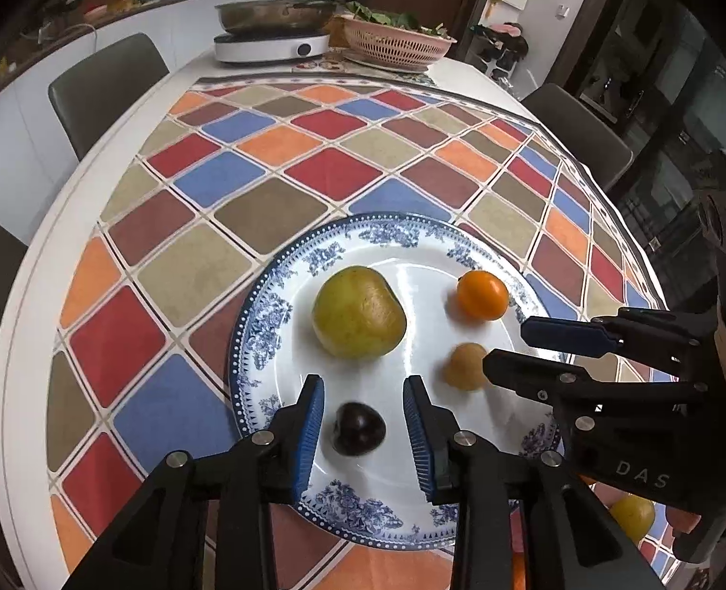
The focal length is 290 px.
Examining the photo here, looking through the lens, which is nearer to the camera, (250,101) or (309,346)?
(309,346)

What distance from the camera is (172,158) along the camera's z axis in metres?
0.237

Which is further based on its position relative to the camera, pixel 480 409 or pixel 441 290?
pixel 441 290

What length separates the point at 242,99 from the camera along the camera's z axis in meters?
0.322

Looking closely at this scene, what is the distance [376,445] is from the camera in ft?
0.424

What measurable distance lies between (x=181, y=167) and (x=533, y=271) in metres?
0.351

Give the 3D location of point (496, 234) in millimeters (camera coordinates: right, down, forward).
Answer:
(124, -58, 250)

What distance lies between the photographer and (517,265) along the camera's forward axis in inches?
9.23

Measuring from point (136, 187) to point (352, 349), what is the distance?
0.870 ft

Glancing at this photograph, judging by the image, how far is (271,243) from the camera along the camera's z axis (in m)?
0.200

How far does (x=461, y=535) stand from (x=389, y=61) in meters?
0.651

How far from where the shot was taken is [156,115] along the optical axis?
0.942ft

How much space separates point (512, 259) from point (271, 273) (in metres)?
0.200

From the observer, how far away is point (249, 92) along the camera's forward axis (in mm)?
338

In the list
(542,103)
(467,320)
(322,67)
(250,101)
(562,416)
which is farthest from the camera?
(542,103)

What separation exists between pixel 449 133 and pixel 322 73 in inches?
10.35

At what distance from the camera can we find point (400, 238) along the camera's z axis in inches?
8.23

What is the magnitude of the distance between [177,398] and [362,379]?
0.356 ft

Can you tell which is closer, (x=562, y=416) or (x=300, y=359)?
(x=562, y=416)

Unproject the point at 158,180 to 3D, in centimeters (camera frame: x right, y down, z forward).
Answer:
(-19.7, -11.3, 21.8)

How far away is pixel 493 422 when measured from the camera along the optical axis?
0.514ft

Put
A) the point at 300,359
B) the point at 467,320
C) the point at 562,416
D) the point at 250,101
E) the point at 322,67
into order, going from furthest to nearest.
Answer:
the point at 322,67 → the point at 250,101 → the point at 467,320 → the point at 300,359 → the point at 562,416

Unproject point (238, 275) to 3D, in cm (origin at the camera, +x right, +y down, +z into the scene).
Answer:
(-8.3, -1.4, 18.3)
